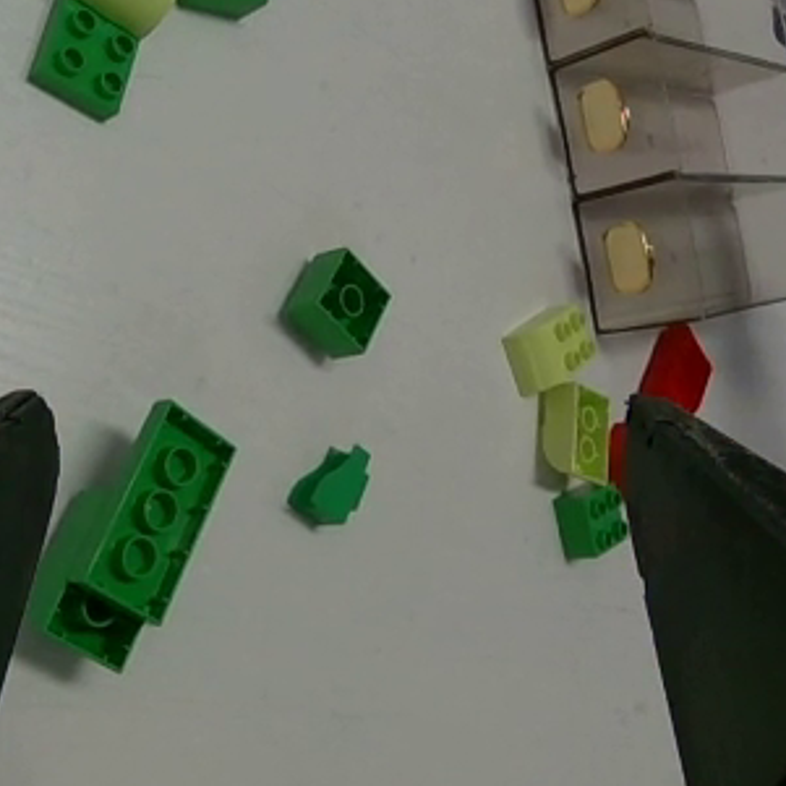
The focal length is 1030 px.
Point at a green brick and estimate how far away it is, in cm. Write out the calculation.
Location: (335, 304)
Edge pixels: (302, 272), (369, 339)
Apparent size = sqrt((369 - 302)^2 + (339 - 272)^2) = 95 px
Real size ≈ 3.8 cm
Depth = focal length * real size / apparent size = 1030 * 3.8 / 95 = 41.2 cm
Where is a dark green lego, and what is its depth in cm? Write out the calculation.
Location: (586, 513)
Edge pixels: (584, 486), (598, 555)
Apparent size = sqrt((598 - 584)^2 + (555 - 486)^2) = 70 px
Real size ≈ 3.5 cm
Depth = focal length * real size / apparent size = 1030 * 3.5 / 70 = 51.5 cm
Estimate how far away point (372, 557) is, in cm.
43.1
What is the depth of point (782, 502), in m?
0.10
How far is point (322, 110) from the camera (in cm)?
45.0
